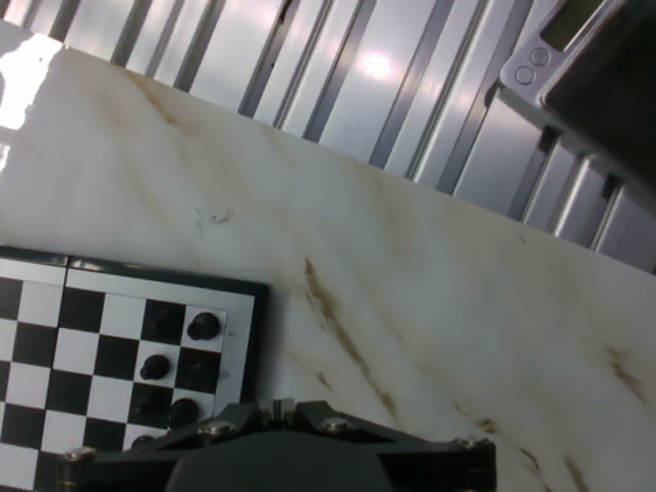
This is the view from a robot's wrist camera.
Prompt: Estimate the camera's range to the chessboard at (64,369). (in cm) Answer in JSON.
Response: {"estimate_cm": 32.6}

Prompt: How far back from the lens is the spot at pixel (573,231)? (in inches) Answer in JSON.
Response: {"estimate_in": 13.3}

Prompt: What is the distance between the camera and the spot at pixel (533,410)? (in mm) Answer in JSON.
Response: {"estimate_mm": 336}

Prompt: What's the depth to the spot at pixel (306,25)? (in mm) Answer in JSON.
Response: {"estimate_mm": 343}

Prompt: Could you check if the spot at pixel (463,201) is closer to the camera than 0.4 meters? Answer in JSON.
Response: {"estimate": true}

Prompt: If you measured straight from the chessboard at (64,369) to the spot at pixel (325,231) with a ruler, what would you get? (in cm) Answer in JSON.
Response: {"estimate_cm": 15.9}

